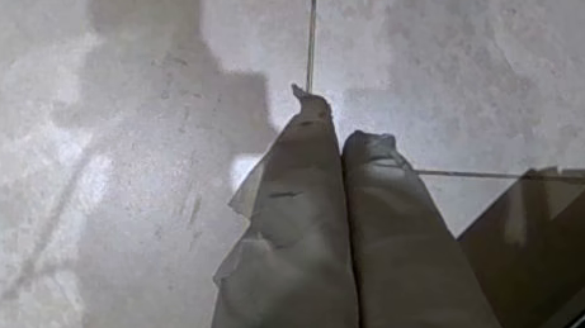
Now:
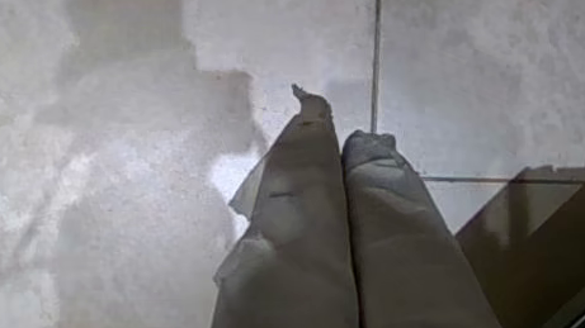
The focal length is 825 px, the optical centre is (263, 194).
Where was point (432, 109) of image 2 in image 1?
[366, 99]
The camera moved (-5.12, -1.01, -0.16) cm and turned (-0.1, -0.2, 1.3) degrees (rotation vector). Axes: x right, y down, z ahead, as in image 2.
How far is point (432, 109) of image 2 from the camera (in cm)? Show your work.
Same point in image 1: (366, 99)
Lens distortion: small
Corrected for the turn = (366, 99) rotated by (0.1, 0.2, -1.3) degrees = (367, 95)
Parallax in x = 367 − 432 = -65 px
Pixels from centre = 367 − 263 = 104 px
Depth = (focal length × move right − pixels from centre × move ahead) ÷ parallax = (825 × (-5.12) − 104 × (-0.16)) ÷ (-65) = (-4224 − (-16.64)) ÷ (-65) = -4207.36 ÷ (-65) = 64.7 cm
